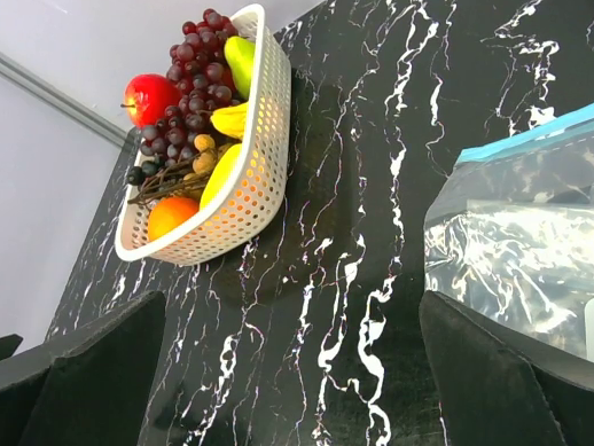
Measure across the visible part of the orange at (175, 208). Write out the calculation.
Physical size ≈ 6.3 cm
Edge pixels: (148, 227), (192, 198)
Apparent size = √((192 - 148)² + (227 - 198)²) = 53 px
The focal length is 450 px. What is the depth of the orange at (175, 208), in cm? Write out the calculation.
Distance from the camera = focal length × physical size / apparent size = 450 × 6.3 / 53 = 53.5 cm
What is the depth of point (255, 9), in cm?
58.0
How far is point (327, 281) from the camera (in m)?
0.409
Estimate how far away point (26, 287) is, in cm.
84.1
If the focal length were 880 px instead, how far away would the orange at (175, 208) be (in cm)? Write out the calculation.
Distance from the camera = focal length × physical size / apparent size = 880 × 6.3 / 53 = 104.6 cm
